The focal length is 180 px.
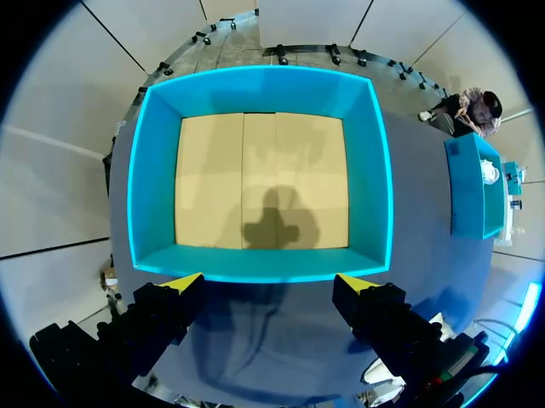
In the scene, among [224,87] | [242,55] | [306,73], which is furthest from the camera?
[242,55]

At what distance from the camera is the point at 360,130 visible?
0.267 meters

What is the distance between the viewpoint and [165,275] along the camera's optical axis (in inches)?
13.38

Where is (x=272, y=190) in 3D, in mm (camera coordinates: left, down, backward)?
(-4, -33, -339)

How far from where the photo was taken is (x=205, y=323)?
0.341 meters

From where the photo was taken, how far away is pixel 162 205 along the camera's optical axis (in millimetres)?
292

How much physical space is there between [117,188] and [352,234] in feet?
1.875

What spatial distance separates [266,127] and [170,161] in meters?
0.207

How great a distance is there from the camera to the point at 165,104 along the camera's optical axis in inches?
10.19

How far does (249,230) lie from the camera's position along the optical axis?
1.111ft

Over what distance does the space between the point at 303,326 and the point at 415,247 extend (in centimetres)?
34.2

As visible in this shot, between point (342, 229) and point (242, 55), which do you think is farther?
point (242, 55)

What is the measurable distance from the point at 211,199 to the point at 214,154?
9.1 cm

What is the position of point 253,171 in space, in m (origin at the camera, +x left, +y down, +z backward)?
(0.033, -0.071, -0.339)

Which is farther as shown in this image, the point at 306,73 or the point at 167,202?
the point at 167,202

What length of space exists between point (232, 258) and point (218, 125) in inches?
10.47

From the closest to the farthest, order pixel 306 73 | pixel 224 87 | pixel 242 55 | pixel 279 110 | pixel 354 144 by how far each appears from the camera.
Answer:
pixel 306 73, pixel 224 87, pixel 354 144, pixel 279 110, pixel 242 55

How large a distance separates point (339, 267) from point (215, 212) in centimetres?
24.2

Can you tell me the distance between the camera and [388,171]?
0.206 meters

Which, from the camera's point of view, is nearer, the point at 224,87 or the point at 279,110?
the point at 224,87

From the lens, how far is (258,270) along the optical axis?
22.6 centimetres

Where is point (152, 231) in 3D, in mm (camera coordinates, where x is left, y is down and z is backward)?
(201, 40, -256)

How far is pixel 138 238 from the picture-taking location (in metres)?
0.215
